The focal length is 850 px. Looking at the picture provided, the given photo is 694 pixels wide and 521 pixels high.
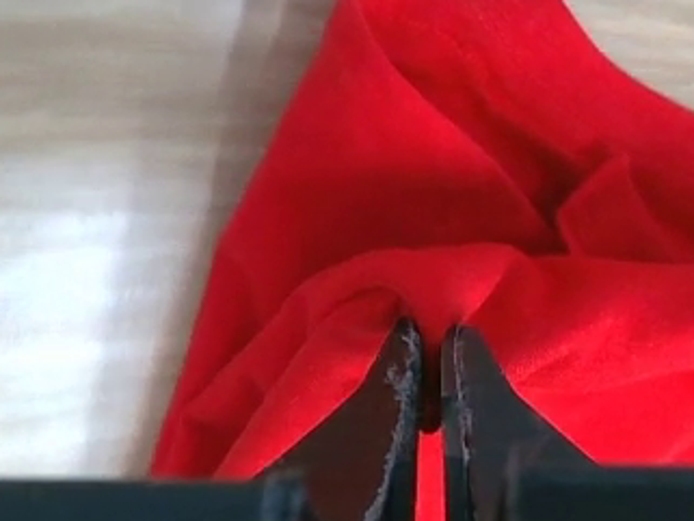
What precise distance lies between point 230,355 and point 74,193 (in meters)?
0.05

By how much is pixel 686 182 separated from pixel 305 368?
0.432 feet

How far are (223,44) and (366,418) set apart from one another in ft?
0.33

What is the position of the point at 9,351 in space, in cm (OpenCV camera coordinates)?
(-6.9, 1.9, 18.6)

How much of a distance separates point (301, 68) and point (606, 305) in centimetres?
8.5

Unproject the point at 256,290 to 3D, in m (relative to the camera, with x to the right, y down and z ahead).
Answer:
(-0.019, 0.006, 0.189)

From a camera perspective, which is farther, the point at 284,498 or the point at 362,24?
the point at 362,24

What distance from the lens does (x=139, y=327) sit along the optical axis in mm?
195

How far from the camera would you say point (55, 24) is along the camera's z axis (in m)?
0.16

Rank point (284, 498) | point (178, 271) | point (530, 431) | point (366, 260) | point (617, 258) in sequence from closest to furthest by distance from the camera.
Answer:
1. point (284, 498)
2. point (530, 431)
3. point (366, 260)
4. point (178, 271)
5. point (617, 258)

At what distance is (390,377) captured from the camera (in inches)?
4.46

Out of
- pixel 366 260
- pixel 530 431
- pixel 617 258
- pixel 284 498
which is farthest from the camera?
pixel 617 258

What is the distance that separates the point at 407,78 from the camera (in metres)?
0.18

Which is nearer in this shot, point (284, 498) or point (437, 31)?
point (284, 498)

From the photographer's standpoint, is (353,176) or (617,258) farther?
(617,258)

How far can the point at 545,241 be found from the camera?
20.9 cm

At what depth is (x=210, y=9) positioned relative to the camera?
0.17m

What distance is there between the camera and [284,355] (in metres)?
0.17

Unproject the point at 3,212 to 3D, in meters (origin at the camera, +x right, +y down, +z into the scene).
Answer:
(-0.066, -0.009, 0.173)

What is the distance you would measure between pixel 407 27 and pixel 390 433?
0.11 m

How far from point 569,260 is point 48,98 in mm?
116

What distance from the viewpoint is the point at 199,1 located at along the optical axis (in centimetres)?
16.7

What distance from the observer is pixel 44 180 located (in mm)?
173
